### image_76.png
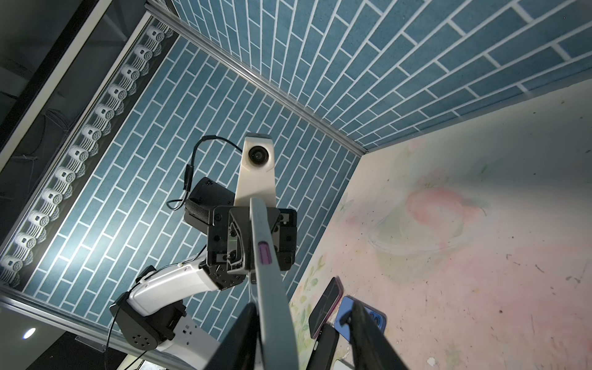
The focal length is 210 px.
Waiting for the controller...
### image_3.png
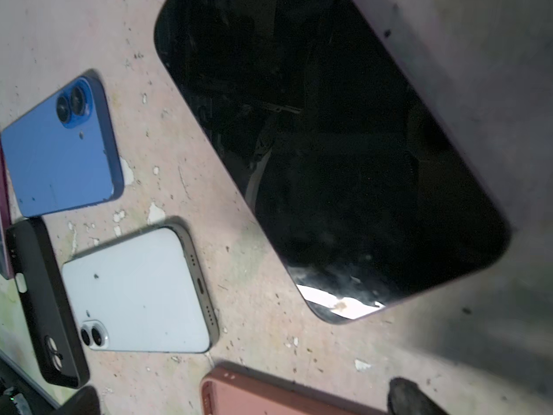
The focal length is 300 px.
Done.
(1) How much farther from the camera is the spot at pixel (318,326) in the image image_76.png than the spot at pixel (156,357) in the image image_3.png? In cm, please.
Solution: 34.1 centimetres
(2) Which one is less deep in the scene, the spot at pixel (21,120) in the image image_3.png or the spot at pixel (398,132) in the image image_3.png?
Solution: the spot at pixel (398,132) in the image image_3.png
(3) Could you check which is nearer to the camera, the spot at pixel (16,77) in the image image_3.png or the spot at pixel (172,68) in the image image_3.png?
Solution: the spot at pixel (172,68) in the image image_3.png
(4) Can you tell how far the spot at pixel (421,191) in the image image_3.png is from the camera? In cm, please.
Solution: roughly 9.9 centimetres
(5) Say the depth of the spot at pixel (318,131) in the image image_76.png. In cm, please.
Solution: roughly 88.3 centimetres
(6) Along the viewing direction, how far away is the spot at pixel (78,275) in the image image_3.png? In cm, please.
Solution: roughly 20.9 centimetres
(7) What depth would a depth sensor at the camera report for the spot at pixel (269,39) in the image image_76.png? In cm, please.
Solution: roughly 58.9 centimetres
